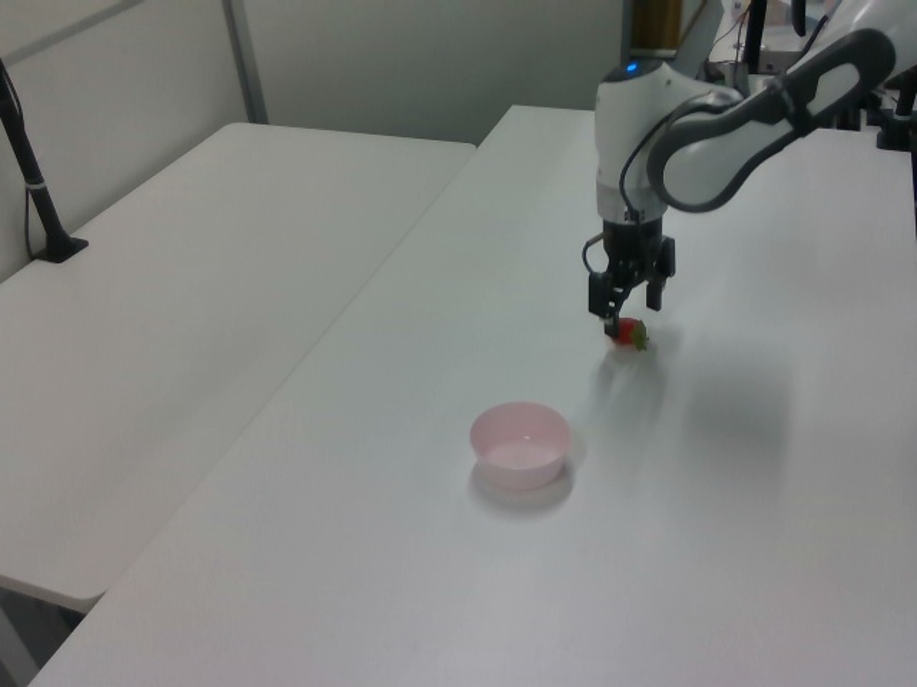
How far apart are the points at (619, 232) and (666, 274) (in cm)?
14.3
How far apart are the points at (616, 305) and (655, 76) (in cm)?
29.6
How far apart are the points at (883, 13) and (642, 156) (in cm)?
28.3
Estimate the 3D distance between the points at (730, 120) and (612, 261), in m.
0.269
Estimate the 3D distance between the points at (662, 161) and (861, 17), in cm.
22.5
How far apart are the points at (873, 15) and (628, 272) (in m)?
0.409
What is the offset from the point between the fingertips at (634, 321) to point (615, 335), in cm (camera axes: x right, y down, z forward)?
-3.1, 2.0, -3.1
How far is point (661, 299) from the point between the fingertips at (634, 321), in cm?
4.9
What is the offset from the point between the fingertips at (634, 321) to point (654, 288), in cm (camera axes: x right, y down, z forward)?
2.8, -4.5, 0.1
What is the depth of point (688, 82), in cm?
98.7
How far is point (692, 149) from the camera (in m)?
0.905
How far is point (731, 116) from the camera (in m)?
0.892
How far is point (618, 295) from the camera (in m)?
1.135
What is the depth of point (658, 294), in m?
1.195
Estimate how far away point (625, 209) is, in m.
1.056
